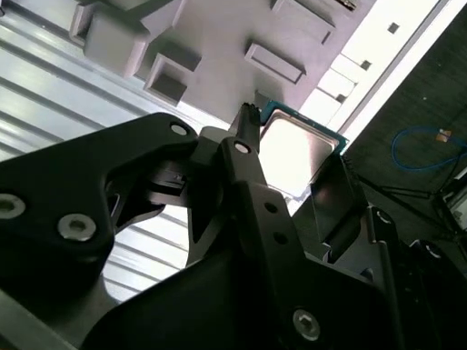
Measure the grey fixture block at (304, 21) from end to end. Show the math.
True size ≈ 5.5 cm
Endpoints: (275, 2), (328, 36)
Size in pixels = √((328 - 275)² + (36 - 2)²) = 63 px
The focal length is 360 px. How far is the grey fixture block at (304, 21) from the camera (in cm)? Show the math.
Distance from the camera = focal length · true size / size in pixels = 360 · 5.5 / 63 = 31.4 cm
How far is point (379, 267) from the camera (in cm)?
9.3
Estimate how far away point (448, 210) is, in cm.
125.3
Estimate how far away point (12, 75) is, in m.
0.357
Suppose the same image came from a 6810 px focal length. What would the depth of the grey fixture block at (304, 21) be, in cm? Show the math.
Distance from the camera = focal length · true size / size in pixels = 6810 · 5.5 / 63 = 594.5 cm
